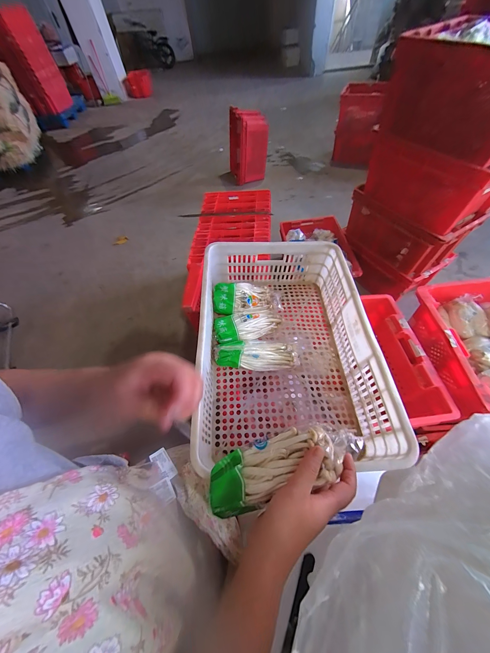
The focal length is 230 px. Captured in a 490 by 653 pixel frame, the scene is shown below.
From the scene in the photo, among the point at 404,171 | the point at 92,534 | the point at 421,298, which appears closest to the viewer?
the point at 92,534

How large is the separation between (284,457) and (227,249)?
0.580 metres

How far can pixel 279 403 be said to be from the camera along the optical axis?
59.4 cm

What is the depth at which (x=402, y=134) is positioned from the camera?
3.523 ft

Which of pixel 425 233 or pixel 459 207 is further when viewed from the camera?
pixel 425 233

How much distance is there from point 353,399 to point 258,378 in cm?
24.7

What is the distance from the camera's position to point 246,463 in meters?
0.304

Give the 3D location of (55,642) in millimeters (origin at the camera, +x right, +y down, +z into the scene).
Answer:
(-105, 175, 129)

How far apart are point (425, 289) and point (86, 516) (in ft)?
3.216

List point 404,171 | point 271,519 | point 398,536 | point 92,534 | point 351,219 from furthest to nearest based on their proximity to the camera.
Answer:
1. point 351,219
2. point 404,171
3. point 271,519
4. point 92,534
5. point 398,536

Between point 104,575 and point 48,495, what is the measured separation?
6.5cm

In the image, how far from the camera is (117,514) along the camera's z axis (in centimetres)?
18.5

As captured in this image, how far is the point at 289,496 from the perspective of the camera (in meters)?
0.247

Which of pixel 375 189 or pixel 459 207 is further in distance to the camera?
pixel 375 189

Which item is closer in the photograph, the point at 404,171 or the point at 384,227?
the point at 404,171

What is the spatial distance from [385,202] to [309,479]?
1.555 metres

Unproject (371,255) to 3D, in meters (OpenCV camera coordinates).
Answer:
(0.810, -0.458, 1.494)

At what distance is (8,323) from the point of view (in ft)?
5.616

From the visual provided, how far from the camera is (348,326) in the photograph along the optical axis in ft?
1.992

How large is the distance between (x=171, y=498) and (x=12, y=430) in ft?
0.737

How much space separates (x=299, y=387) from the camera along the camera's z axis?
1.998 feet

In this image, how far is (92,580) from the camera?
0.475ft

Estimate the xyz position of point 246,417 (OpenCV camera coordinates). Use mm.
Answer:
(3, 225, 573)
